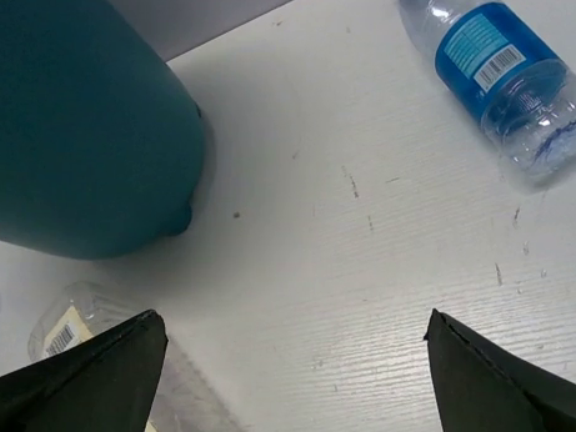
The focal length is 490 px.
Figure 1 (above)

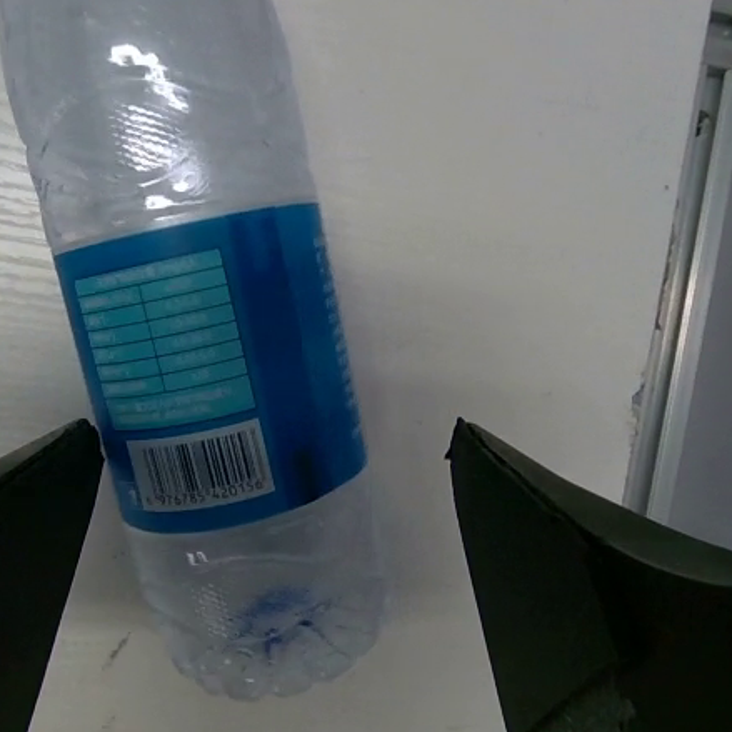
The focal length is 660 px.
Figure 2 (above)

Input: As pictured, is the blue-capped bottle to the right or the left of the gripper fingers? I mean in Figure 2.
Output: left
